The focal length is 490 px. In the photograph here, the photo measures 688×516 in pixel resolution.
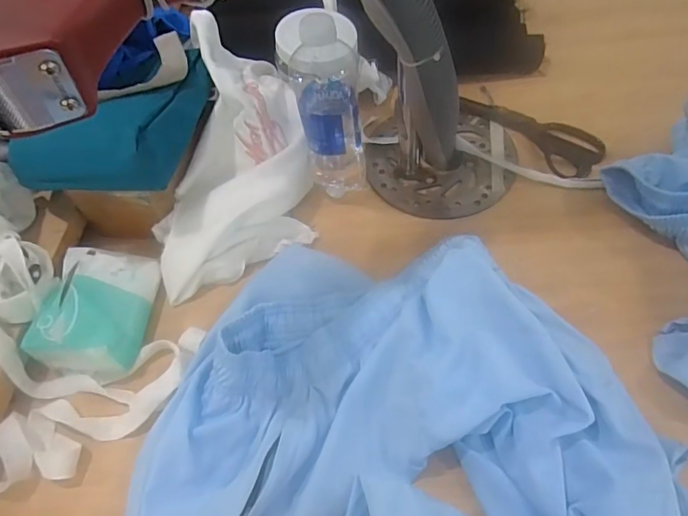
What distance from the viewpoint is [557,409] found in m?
0.411

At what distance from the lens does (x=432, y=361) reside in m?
0.420

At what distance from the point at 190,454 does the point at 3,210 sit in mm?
319

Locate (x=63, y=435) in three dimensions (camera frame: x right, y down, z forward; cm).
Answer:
(-25.8, 16.3, 45.9)

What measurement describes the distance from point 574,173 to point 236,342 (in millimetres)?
421

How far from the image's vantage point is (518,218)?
0.545 metres

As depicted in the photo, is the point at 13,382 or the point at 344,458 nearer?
the point at 344,458

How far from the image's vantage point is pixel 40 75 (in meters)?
0.243

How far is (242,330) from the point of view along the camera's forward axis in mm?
457

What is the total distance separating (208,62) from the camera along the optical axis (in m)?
0.507

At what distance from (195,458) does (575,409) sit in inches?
12.56

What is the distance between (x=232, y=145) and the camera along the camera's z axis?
53.6cm

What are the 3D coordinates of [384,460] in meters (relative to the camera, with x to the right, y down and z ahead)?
(0.034, 0.172, 0.411)

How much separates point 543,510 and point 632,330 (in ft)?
0.644

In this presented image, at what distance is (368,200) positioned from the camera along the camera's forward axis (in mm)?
576

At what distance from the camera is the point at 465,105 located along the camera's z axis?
2.065 ft

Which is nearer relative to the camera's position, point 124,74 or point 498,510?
point 498,510

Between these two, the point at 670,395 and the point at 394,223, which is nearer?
the point at 670,395

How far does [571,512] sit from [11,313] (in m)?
0.520

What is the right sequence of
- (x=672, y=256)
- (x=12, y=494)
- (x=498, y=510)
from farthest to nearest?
(x=672, y=256)
(x=12, y=494)
(x=498, y=510)

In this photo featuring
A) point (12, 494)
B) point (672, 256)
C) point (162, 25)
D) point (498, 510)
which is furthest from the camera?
point (162, 25)

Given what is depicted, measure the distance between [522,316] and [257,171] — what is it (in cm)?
30.3

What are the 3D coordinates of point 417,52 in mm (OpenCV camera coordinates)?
(62, -171, 404)
